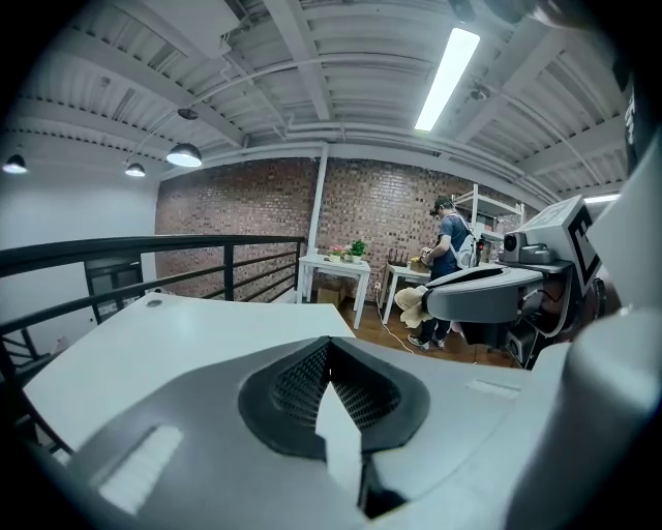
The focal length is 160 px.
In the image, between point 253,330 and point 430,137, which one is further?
point 430,137

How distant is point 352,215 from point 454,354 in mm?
2363

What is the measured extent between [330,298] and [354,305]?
1.538 ft

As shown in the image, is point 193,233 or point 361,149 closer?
point 361,149

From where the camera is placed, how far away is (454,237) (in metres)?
1.238

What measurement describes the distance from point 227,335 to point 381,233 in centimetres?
239.6

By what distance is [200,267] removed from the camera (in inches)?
124.20

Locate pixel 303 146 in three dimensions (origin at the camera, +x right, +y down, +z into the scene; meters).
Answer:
(-0.477, -1.951, 2.239)

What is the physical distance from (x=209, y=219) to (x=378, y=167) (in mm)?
3599

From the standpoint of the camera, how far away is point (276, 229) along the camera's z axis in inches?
105.63

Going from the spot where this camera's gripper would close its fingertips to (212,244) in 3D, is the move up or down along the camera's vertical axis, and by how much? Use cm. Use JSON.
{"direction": "up", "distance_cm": 17.7}

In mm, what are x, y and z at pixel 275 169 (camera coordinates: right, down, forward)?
(-1038, -1733, 2539)

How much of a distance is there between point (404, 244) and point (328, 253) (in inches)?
49.03

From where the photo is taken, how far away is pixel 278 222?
2658 millimetres

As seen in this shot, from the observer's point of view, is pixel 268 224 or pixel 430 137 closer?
pixel 430 137

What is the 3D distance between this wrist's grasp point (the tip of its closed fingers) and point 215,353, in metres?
0.375

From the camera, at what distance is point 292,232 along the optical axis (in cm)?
264.1

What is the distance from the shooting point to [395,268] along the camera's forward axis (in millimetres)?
2022

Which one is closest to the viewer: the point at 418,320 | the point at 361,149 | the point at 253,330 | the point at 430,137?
the point at 418,320

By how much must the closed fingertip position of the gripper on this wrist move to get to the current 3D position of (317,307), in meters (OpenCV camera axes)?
(-0.070, 0.126, 0.510)

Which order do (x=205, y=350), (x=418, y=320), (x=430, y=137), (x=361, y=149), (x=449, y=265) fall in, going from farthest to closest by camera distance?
(x=361, y=149) → (x=430, y=137) → (x=449, y=265) → (x=205, y=350) → (x=418, y=320)

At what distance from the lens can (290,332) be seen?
0.441 meters

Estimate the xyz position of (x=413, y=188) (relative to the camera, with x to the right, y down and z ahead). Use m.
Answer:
(1.292, -1.196, 2.213)

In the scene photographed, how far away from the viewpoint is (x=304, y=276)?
242.1 cm

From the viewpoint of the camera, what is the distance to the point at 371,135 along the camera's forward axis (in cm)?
185.2

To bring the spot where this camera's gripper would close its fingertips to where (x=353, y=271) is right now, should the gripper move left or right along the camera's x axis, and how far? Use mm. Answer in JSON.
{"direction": "right", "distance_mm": 219}

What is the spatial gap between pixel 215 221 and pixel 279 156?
193.2 cm
